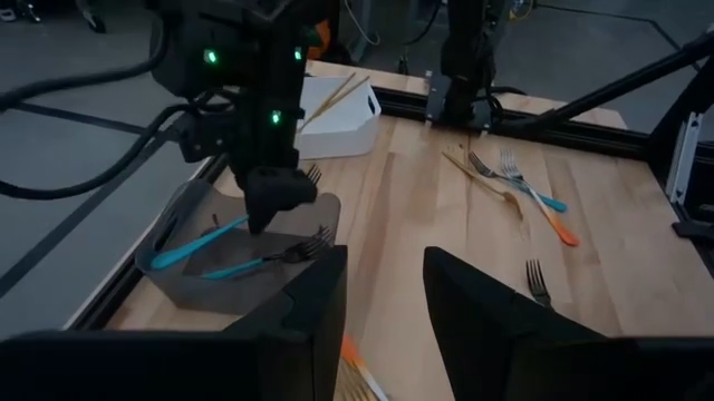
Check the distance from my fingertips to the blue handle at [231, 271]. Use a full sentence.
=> Measured at the fingertips, my distance to the blue handle at [231, 271] is 36.8 centimetres.
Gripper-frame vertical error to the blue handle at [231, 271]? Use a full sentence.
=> The up/down offset of the blue handle at [231, 271] from the tool axis, in the gripper's own frame, is 16.9 centimetres down.
